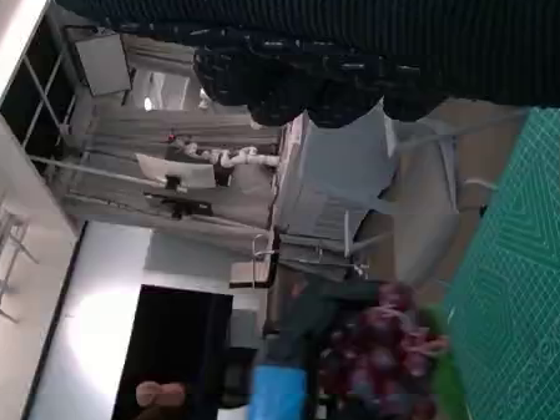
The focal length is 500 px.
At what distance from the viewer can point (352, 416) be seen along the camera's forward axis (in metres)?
0.282

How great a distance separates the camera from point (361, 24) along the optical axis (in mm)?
73

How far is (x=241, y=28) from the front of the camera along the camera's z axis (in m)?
0.081

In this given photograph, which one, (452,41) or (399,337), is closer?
(452,41)

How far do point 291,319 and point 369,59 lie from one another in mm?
235

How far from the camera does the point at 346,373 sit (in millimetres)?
289

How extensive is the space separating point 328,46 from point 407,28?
0.49 inches

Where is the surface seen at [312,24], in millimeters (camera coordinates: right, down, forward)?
(5, -29, 76)

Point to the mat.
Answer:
[541, 300]

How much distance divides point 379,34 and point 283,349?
232mm

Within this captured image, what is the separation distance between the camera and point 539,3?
0.062 meters

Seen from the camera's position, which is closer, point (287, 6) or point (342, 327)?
point (287, 6)

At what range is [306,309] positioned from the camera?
294mm

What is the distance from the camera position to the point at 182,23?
0.084 m

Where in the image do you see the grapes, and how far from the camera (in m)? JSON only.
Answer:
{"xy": [379, 354], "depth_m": 0.284}

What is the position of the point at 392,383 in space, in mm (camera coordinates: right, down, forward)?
(61, 94, 280)

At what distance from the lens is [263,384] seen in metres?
0.275

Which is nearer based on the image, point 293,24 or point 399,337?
point 293,24
